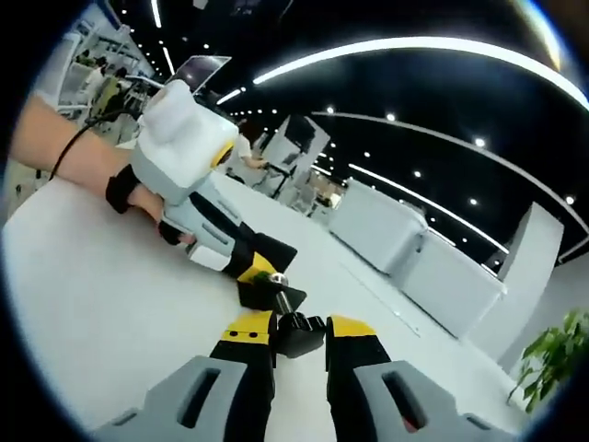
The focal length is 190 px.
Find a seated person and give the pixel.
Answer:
[247,152]

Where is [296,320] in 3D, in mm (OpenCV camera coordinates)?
(-4, 59, 105)

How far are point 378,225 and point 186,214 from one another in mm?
748

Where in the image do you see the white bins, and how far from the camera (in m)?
(414, 253), 0.675 m

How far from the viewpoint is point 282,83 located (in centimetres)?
370.3

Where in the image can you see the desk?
(101,304)

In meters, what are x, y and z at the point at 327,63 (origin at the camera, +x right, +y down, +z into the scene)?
(0.425, -2.750, 2.523)

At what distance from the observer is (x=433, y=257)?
22.18 inches

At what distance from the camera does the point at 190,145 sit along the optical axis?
104 mm

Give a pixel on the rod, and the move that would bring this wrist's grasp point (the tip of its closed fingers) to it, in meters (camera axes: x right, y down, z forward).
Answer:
(281, 297), offset (-0.028, 0.004, 0.016)

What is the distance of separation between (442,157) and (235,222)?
4.060 meters

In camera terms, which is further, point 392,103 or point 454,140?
point 392,103

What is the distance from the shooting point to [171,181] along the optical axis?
0.106 metres

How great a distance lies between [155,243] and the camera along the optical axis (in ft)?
0.449

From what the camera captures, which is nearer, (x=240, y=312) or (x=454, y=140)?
(x=240, y=312)

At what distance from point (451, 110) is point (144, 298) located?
3.215m

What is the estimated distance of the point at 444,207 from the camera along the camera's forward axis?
13.003 feet

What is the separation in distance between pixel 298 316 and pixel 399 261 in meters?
0.782

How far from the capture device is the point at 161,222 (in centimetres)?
11.9

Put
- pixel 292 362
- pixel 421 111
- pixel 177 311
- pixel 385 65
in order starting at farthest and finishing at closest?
pixel 421 111, pixel 385 65, pixel 292 362, pixel 177 311

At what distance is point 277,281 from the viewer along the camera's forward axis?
0.157m
